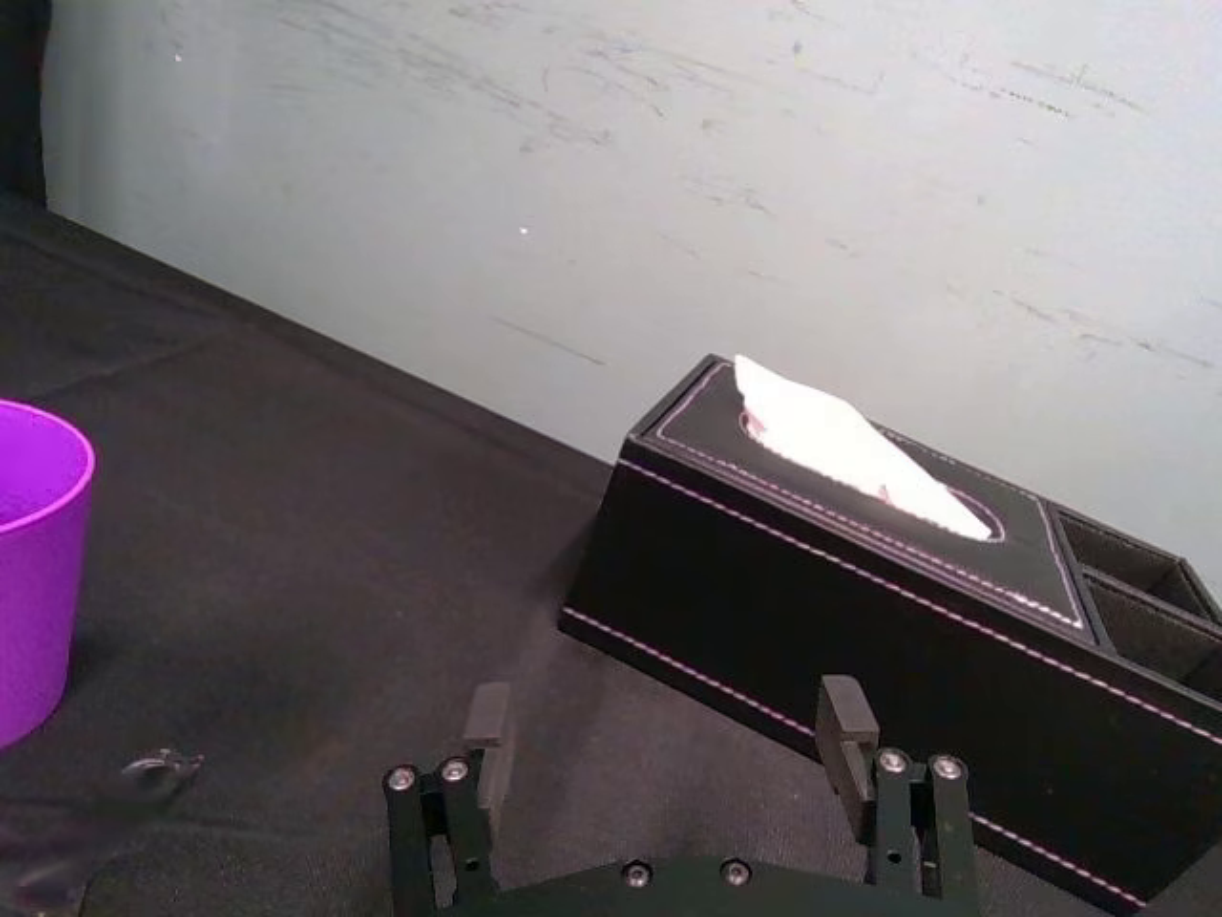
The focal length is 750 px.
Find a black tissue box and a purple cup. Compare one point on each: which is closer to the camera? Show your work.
Black tissue box: at (860, 575), depth ~ 25.6 cm
Purple cup: at (29, 554), depth ~ 17.3 cm
Depths: 17.3 < 25.6
Answer: purple cup
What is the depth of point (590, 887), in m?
0.12
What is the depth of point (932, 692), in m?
0.26
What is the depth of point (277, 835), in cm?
20.7
